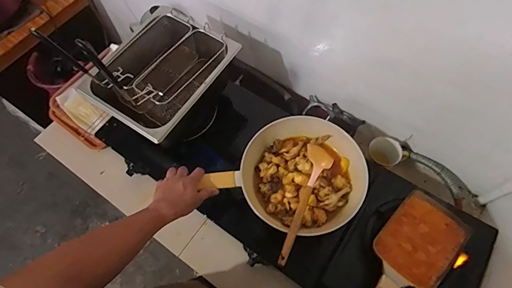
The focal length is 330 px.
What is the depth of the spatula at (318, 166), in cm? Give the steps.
Endpoints: (315, 144), (284, 265)
Actual size: about 28.0 cm
Apparent size = sqrt((315 - 284)^2 + (265 - 144)^2) = 125 px
Depth = focal length * actual size / apparent size = 330 * 28.0 / 125 = 73.9 cm
